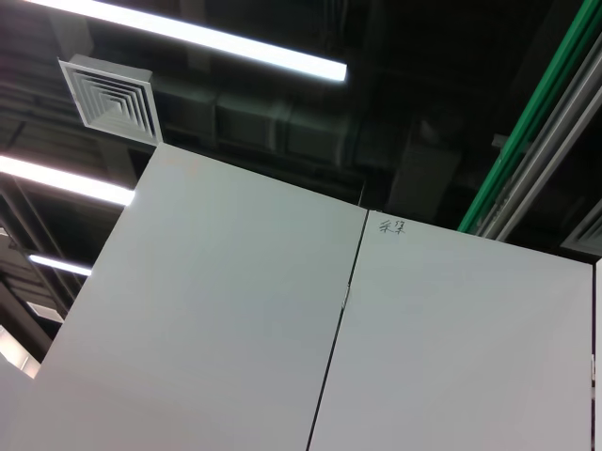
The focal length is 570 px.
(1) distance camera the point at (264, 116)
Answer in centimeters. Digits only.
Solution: 270.5
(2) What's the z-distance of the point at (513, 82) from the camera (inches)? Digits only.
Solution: 96.3
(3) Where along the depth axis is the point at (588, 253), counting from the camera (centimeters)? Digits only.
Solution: 284.7
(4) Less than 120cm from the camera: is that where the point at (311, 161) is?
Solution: No
